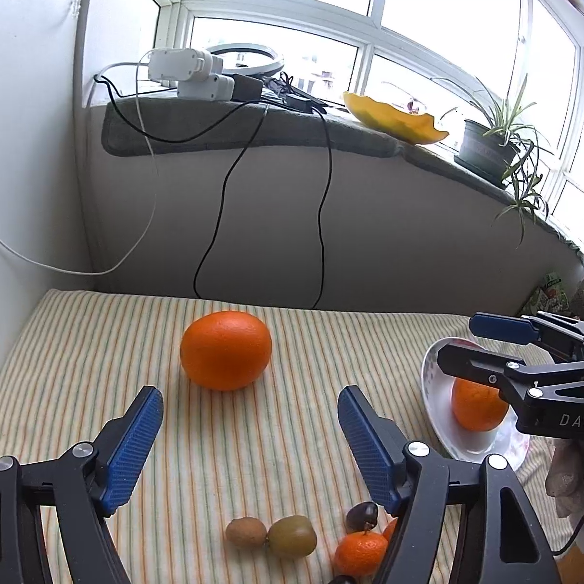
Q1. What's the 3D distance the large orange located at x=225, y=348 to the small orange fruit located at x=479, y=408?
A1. About 0.237 metres.

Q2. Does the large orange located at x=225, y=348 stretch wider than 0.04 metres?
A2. Yep.

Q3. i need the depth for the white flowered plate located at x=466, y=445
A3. About 0.215 metres.

